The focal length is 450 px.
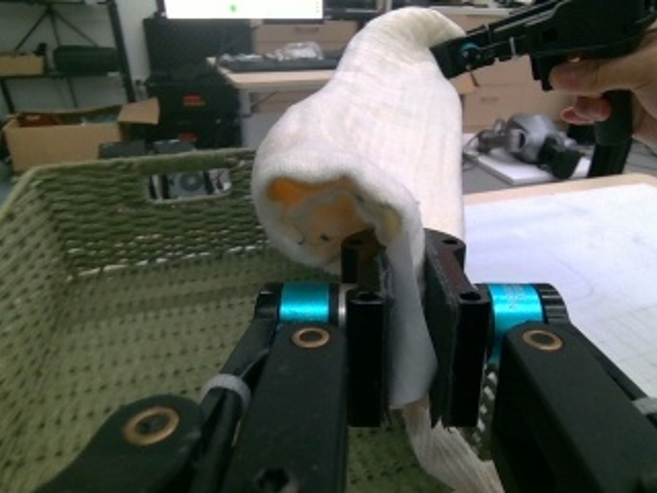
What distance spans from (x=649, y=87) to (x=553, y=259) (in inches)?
10.87

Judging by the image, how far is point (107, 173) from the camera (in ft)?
1.389

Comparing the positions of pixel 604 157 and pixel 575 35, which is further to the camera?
pixel 604 157

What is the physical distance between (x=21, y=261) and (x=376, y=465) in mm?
287

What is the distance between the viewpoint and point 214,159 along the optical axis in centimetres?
44.3

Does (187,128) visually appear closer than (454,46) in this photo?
No

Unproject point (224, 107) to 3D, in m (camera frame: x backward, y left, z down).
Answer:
(-2.597, 0.594, -0.801)

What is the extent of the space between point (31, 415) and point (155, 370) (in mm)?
78

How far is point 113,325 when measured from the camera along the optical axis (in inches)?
15.11

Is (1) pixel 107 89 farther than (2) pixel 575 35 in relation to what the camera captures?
Yes

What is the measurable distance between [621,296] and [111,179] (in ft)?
1.687

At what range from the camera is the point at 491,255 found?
0.508 metres

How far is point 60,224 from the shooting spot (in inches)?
16.66

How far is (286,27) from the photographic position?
2314 millimetres

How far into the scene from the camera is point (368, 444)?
0.284 meters

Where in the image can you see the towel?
[382,155]

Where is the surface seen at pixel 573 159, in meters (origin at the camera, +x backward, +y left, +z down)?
(-2.351, -1.345, -0.479)

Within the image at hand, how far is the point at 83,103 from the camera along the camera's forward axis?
2.765m
